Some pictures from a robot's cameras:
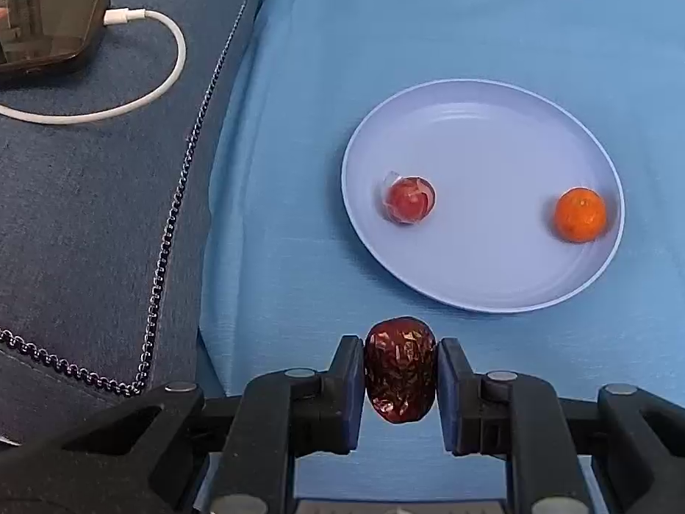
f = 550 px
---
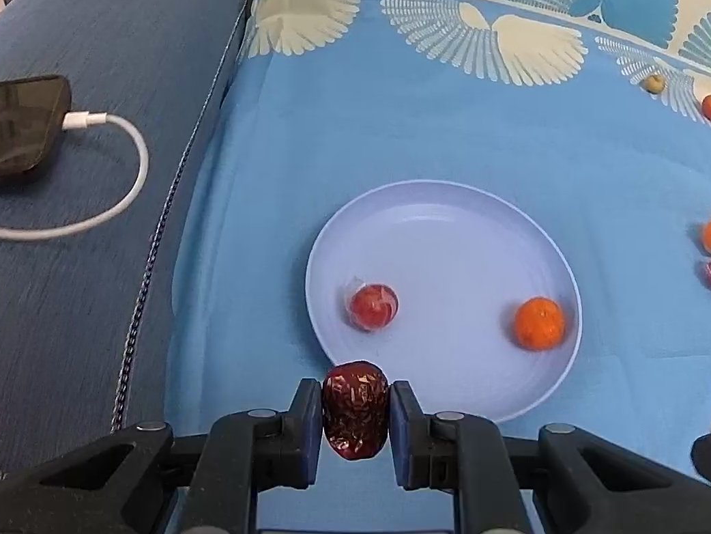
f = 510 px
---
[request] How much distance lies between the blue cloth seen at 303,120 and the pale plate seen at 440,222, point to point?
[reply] 17.1 centimetres
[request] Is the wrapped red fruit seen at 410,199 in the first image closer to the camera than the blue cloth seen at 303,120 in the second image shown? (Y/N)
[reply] Y
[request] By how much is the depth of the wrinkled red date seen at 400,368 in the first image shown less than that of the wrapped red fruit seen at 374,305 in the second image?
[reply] 19.6 centimetres
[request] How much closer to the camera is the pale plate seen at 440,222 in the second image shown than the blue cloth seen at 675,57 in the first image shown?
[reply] 10.6 centimetres
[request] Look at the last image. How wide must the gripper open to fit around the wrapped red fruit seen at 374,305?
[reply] 3.6 centimetres
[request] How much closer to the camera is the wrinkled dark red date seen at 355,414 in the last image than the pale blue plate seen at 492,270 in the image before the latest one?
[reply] 22.1 centimetres
